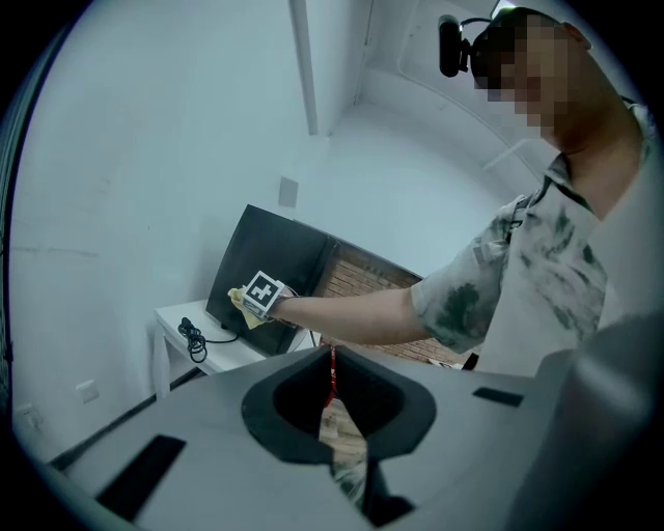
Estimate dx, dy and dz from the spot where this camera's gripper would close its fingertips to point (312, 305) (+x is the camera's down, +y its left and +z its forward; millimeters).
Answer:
(26, 47, 203)

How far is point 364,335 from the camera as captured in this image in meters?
0.271

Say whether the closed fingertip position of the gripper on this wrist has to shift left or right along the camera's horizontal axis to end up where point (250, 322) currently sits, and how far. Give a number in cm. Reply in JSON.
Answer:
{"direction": "left", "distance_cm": 25.9}

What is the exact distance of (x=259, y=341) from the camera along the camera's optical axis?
49.5cm

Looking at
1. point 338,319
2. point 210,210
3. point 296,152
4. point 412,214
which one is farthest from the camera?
point 412,214

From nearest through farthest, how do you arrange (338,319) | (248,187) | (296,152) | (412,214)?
(338,319) < (248,187) < (296,152) < (412,214)

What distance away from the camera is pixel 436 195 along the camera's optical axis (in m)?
1.264

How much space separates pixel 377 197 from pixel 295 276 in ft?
3.657

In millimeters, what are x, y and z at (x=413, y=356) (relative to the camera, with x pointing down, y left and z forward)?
(897, -812, 1333)

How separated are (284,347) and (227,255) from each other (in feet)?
1.303

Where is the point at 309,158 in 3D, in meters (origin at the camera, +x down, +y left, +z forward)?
(-0.930, 0.190, 1.179)

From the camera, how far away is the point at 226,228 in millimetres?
754

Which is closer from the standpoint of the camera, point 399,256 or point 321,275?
point 321,275

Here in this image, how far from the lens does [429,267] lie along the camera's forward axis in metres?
1.236

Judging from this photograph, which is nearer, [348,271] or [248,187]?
[248,187]

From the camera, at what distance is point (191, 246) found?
56.0cm

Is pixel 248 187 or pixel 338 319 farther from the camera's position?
pixel 248 187

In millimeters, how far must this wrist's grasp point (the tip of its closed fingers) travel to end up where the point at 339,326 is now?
184

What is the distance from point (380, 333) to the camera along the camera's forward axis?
263 mm

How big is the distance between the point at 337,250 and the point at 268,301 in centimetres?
30.4

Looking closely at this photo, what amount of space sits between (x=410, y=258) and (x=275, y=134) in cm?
133.9

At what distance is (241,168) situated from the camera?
0.662m

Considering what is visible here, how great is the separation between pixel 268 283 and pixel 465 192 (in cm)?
199.6

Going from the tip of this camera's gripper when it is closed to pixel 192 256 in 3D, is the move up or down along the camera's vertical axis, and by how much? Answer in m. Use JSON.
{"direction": "up", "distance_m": 0.099}

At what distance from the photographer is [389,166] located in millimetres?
1277

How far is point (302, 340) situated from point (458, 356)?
69.22 inches

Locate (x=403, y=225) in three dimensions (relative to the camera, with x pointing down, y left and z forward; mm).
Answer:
(-351, -608, 1249)
